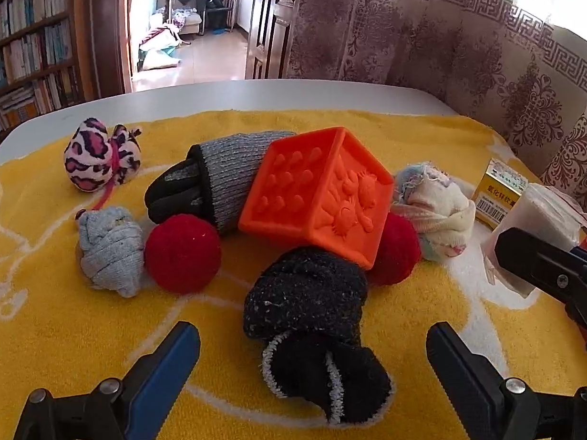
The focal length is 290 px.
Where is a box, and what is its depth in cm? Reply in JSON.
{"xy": [502, 187], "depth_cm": 20.5}
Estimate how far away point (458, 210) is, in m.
0.179
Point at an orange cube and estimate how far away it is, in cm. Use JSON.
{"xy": [319, 189], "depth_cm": 11.9}
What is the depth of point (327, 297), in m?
0.109
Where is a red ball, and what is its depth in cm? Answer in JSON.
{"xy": [181, 253], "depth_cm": 13.1}
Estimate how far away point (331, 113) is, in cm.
33.2
